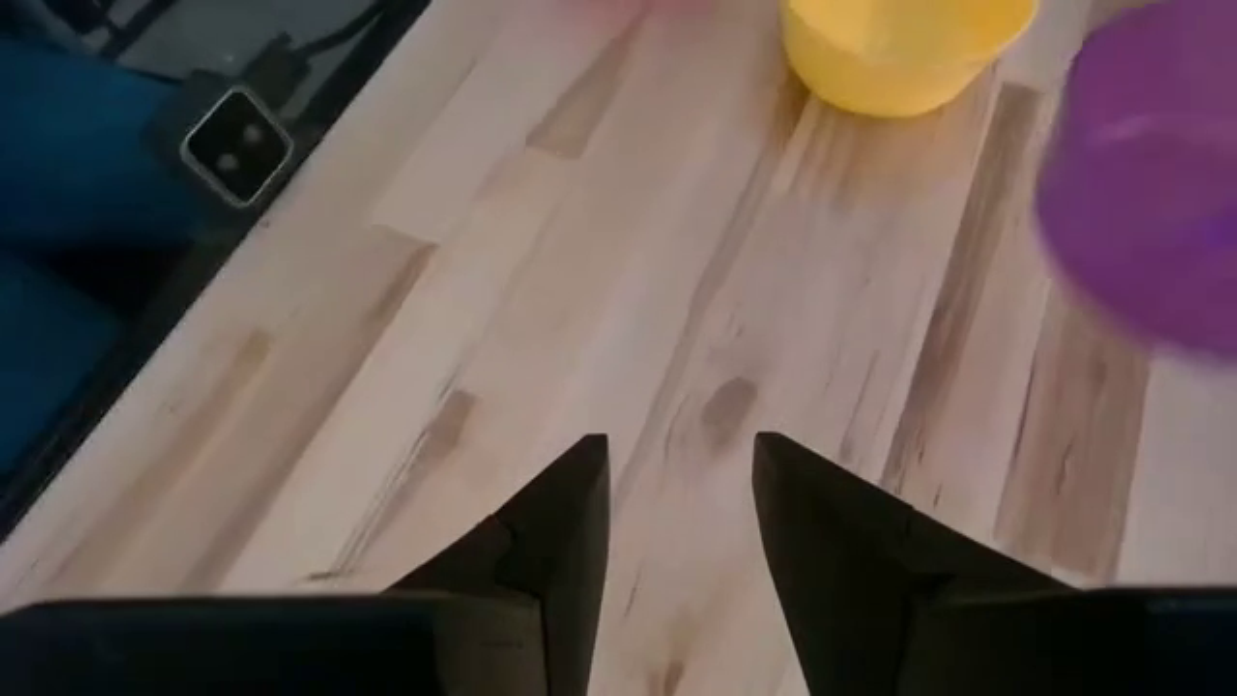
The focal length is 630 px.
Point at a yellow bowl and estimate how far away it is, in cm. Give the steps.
Position in the image: (882, 64)
Opposite edges: (789, 58), (994, 58)
Apparent size = 994 - 789 = 205 px
Physical size ~ 9.2 cm
Distance = focal length * physical size / apparent size = 630 * 9.2 / 205 = 28.3 cm
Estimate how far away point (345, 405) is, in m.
0.27
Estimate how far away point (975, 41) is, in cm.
31.0
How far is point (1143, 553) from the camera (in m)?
0.23
